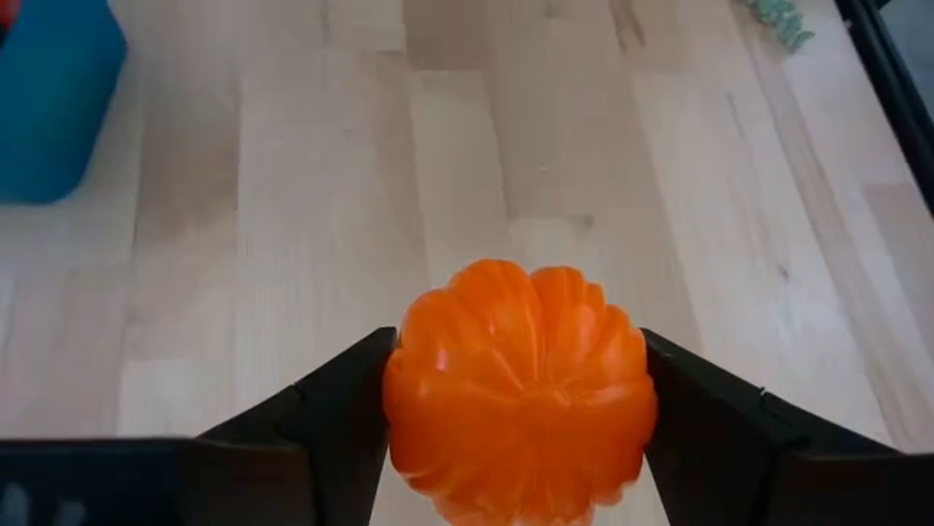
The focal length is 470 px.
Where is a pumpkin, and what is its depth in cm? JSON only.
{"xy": [520, 402], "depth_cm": 7.1}
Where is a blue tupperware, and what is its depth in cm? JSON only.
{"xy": [63, 51], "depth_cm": 20.3}
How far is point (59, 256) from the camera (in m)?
0.22
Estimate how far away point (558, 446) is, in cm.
7.2
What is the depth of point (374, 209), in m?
0.25
